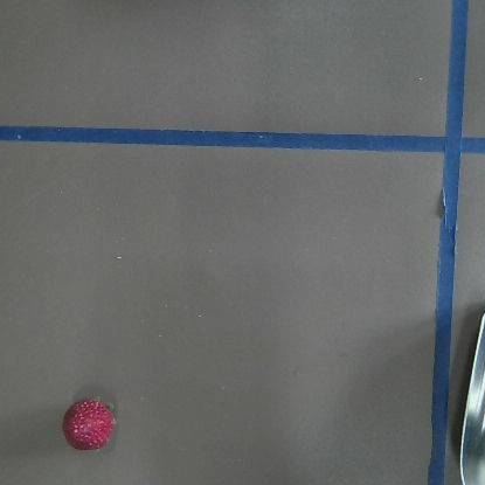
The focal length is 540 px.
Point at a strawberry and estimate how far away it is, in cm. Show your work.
Pixel: (88, 420)
Opposite edges: (63, 424), (115, 424)
Apparent span = 115 - 63 = 52 px
Physical span ≈ 3.1 cm
Distance from the camera = focal length · physical span / apparent span = 540 · 3.1 / 52 = 32.2 cm
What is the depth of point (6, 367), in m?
0.366
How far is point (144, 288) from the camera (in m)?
0.359
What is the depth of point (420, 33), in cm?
34.6
